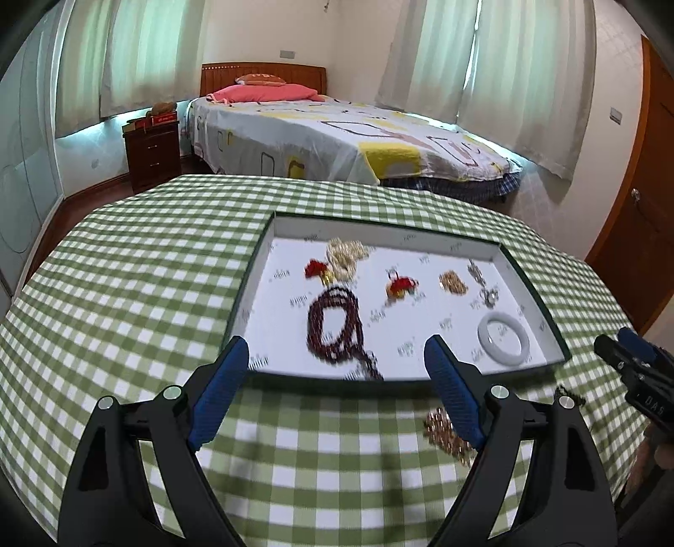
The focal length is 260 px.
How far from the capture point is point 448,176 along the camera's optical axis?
2.580ft

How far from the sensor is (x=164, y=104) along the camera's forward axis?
1.354 m

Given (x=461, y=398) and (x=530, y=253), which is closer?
(x=461, y=398)

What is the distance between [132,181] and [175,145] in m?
0.449

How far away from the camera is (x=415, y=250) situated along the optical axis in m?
0.339

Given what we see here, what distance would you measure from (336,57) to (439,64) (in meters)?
1.325

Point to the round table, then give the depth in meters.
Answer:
[127, 274], 0.237 meters

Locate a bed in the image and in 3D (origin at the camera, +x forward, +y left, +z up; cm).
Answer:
[337, 131], at (62.7, -0.1, 37.9)

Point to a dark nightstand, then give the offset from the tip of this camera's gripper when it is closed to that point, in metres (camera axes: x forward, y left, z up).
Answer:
(152,152), offset (1.304, 1.397, 0.938)

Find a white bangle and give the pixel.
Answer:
[504,339]

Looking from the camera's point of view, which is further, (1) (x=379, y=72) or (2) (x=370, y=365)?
(1) (x=379, y=72)

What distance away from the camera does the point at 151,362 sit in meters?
0.168

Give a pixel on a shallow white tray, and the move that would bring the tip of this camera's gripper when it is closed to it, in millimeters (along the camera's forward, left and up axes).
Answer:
(484, 309), offset (139, -174, -9)

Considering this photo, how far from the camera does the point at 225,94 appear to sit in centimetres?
153.2

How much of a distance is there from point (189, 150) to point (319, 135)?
6.185 feet

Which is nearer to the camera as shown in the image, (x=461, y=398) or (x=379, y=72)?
(x=461, y=398)

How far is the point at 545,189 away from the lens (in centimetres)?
121.6

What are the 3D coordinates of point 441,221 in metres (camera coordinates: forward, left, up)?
(0.411, -0.177, 0.085)

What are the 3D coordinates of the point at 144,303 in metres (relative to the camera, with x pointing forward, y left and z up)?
(0.212, 0.198, -0.033)

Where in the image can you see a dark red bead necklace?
(333, 328)

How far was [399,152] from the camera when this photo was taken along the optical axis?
58.8 centimetres

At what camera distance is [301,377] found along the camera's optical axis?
0.152 metres

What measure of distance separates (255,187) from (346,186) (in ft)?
0.594
